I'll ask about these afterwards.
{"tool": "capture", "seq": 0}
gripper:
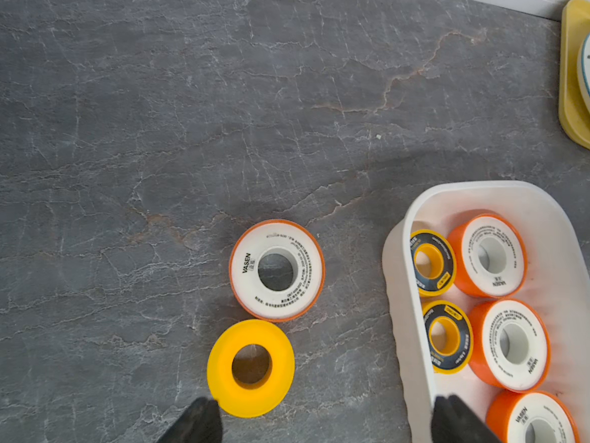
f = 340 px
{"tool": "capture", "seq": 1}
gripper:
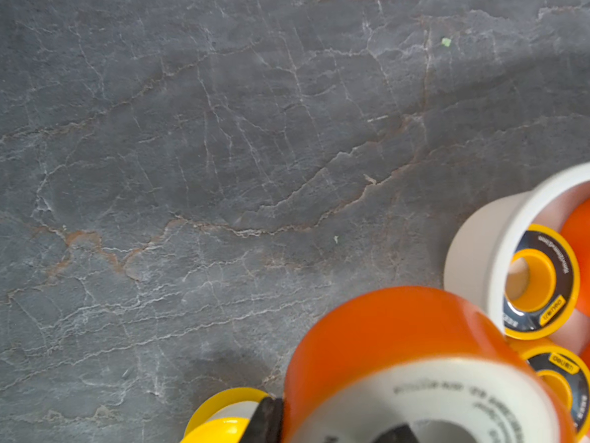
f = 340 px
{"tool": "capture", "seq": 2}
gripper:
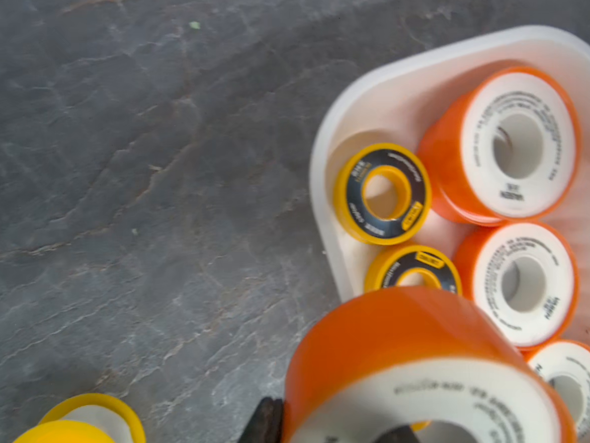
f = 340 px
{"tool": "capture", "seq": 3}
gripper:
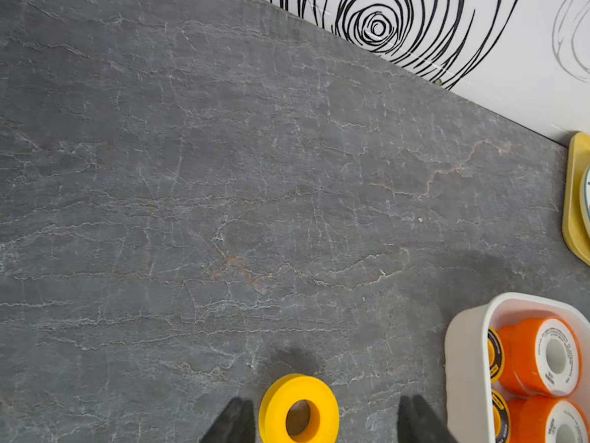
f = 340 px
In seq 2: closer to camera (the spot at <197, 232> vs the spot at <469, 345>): spot at <469, 345>
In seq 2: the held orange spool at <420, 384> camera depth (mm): 69
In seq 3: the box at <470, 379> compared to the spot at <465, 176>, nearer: box at <470, 379>
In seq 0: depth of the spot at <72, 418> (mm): 230
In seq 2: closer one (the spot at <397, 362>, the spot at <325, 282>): spot at <397, 362>
